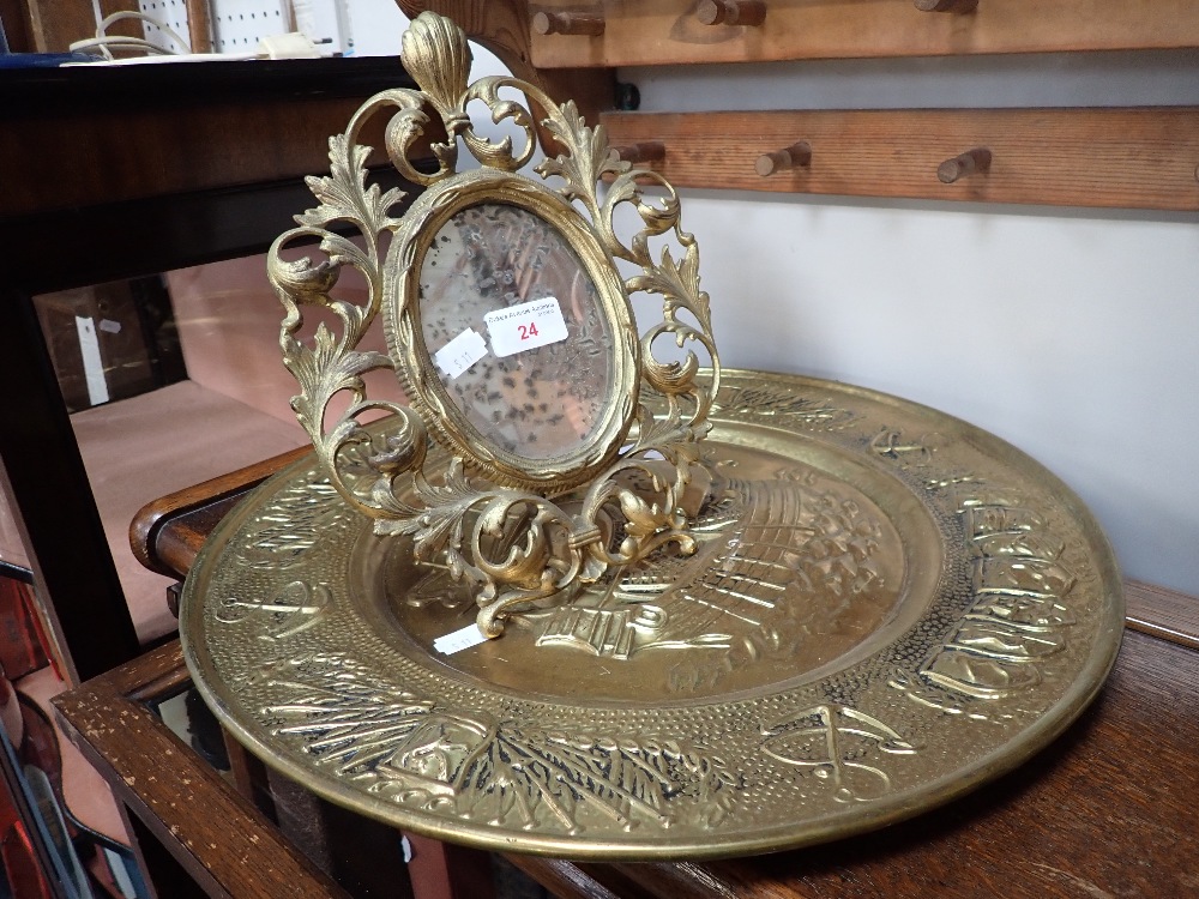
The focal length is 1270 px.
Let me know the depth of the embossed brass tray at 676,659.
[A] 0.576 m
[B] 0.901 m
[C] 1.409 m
A
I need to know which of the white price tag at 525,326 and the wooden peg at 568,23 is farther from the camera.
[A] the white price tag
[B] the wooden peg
B
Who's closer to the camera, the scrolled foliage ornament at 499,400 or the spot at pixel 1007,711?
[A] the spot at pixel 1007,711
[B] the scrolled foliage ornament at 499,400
A
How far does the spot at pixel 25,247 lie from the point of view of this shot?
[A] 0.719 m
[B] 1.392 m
A
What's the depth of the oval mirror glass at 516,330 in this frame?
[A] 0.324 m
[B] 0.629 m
B
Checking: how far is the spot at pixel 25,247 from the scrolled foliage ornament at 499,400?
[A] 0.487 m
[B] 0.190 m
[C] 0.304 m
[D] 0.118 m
C
